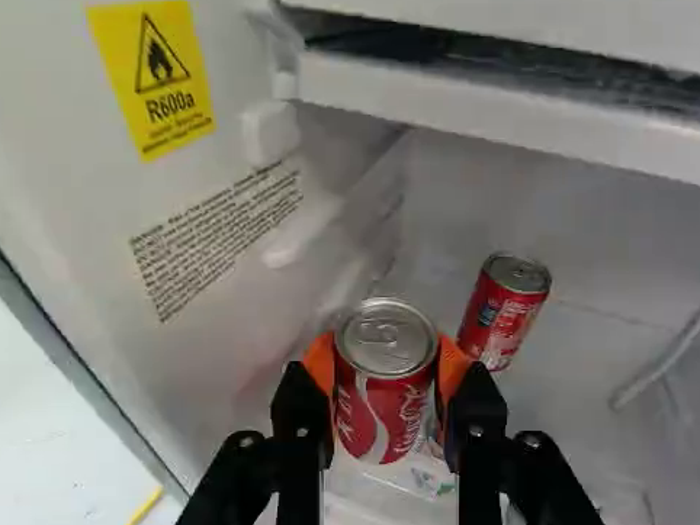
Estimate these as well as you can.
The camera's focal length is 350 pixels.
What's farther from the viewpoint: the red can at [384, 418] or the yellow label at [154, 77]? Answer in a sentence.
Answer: My answer is the red can.
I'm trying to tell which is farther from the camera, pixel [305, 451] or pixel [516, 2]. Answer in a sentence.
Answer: Pixel [305, 451] is further away.
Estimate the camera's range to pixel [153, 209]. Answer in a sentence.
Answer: I'd say 107 mm.
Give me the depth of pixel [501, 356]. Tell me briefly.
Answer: Close to 294 mm.
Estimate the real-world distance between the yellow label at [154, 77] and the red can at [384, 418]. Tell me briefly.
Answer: Looks like 168 mm.
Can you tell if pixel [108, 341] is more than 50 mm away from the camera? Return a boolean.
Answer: true
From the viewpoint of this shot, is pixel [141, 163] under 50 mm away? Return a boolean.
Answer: false
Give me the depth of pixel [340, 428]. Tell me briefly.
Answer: Around 200 mm.
